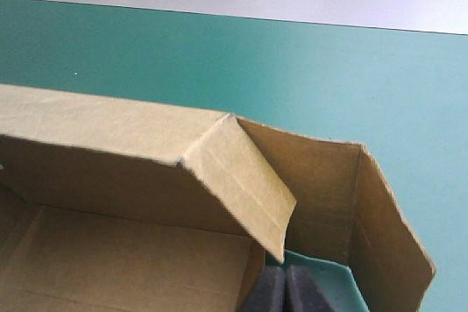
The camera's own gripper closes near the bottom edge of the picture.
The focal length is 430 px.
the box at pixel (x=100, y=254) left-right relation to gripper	Left
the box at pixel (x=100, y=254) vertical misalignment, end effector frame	Down by 6.3 inches
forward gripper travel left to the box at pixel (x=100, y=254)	11.8 inches
